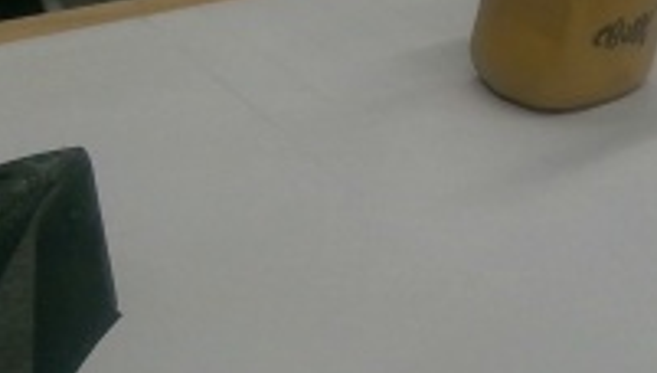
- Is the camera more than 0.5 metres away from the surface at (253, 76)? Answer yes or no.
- no
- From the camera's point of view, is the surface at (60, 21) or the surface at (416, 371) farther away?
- the surface at (60, 21)
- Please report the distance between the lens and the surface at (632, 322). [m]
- 0.187 metres
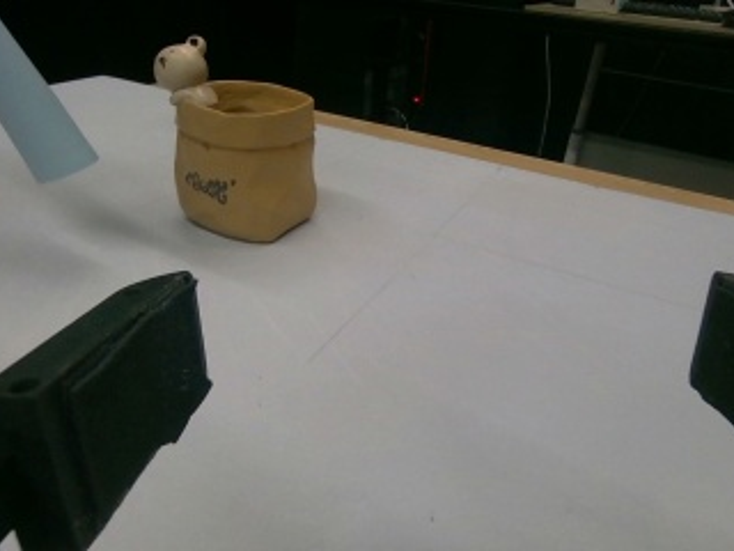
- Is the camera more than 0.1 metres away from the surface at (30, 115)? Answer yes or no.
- yes
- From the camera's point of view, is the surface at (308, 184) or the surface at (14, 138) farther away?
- the surface at (308, 184)
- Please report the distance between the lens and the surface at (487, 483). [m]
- 0.168 metres
